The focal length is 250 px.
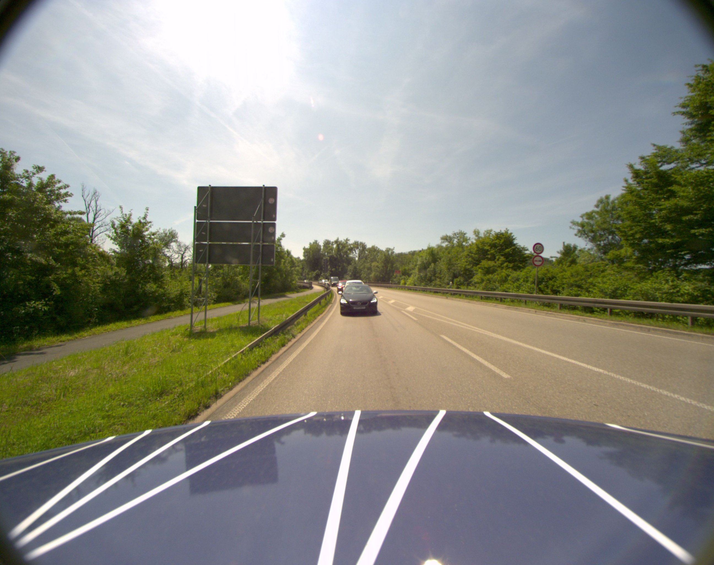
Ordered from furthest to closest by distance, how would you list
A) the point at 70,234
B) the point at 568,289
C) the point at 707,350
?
the point at 568,289 → the point at 70,234 → the point at 707,350

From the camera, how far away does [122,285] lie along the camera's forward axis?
1199cm

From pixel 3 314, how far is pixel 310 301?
42.3ft

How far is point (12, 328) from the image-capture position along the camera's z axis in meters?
8.24

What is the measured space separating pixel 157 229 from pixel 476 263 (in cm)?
2575

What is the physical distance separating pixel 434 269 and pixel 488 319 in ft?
70.7

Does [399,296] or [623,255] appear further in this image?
[399,296]

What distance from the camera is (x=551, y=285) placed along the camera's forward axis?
1279cm

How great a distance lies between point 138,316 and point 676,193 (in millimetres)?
22501

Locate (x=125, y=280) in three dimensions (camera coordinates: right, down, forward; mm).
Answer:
(-11338, -212, 12201)

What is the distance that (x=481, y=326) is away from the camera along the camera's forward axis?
8958 mm

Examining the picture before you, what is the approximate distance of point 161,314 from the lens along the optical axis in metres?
14.4

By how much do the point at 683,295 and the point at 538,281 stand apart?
722cm

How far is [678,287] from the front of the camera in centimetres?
821

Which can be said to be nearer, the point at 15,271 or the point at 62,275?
the point at 15,271

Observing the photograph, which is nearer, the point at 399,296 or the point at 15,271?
the point at 15,271

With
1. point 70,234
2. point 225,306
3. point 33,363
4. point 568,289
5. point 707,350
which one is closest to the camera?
point 707,350

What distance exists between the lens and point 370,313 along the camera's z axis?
444 inches

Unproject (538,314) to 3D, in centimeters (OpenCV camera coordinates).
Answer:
(768, 126, 1068)

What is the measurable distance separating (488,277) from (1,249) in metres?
24.7

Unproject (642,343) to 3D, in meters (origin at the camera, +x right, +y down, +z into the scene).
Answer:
(7.04, 1.44, 6.21)

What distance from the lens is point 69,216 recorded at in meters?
9.42

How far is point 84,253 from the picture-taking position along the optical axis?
415 inches
